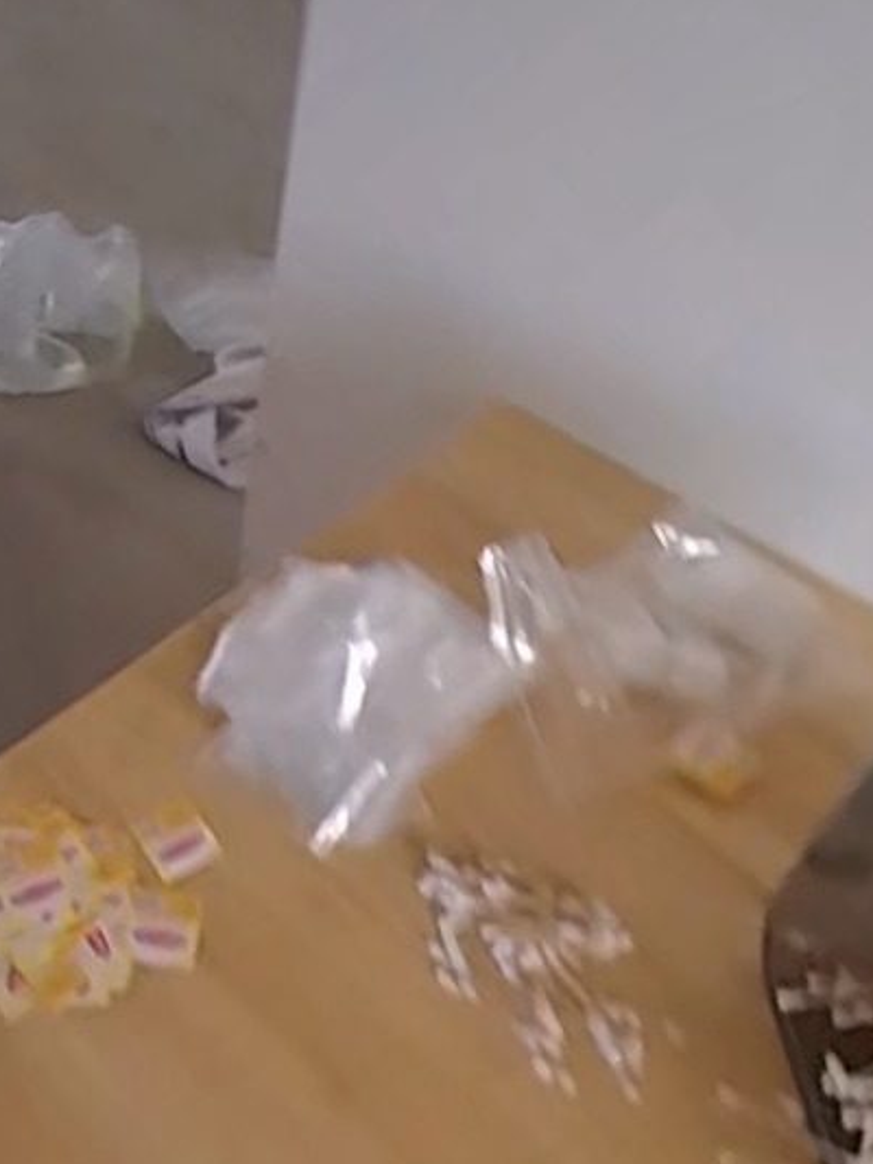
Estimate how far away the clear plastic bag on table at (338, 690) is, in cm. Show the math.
Edges: (439, 584), (250, 783)
Real size ≈ 17.5 cm
Size in the image = sqrt((439 - 250)^2 + (783 - 584)^2) = 274 px
Focal length ≈ 1270 px
Distance = focal length * real size / size in the image = 1270 * 17.5 / 274 = 81.1 cm
